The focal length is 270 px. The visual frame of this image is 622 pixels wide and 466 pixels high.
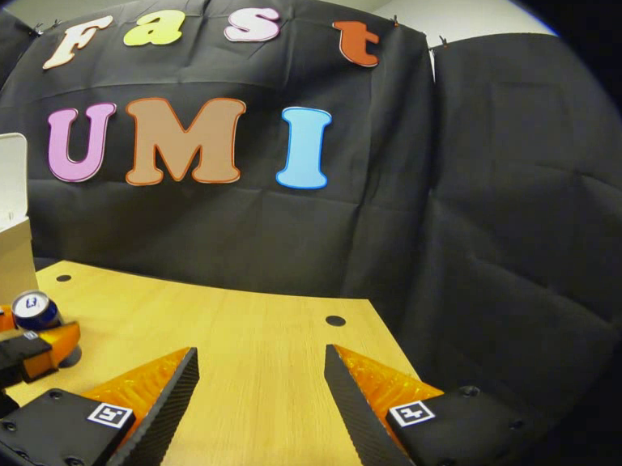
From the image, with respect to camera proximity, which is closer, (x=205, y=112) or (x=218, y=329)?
(x=218, y=329)

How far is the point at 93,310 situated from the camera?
18.04 inches

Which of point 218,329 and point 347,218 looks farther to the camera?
point 347,218

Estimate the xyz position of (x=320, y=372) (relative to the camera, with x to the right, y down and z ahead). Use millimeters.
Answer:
(31, 295, 443)

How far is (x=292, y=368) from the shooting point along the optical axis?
0.44 metres

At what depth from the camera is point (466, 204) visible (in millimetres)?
744

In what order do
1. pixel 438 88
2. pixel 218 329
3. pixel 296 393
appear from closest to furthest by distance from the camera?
pixel 296 393
pixel 218 329
pixel 438 88

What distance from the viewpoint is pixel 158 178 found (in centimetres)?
67.9

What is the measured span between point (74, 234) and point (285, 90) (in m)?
0.87

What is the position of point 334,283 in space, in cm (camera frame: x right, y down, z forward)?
(8.0, 18.4, 86.3)

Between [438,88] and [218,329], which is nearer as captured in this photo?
[218,329]

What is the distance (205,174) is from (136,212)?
25.3 centimetres

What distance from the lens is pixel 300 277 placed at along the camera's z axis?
834 millimetres

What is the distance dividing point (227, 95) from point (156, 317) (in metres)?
0.73

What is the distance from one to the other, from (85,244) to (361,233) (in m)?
0.92

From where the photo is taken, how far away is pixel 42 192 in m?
0.55

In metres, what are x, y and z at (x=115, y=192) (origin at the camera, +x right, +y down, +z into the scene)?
(-0.585, -0.158, 0.652)

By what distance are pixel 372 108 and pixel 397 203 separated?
0.36 m

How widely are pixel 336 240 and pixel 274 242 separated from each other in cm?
19.1

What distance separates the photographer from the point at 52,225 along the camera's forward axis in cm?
59.2

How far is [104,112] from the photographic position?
0.57m

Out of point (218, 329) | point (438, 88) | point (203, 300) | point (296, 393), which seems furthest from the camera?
point (438, 88)

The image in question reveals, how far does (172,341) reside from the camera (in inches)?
17.47
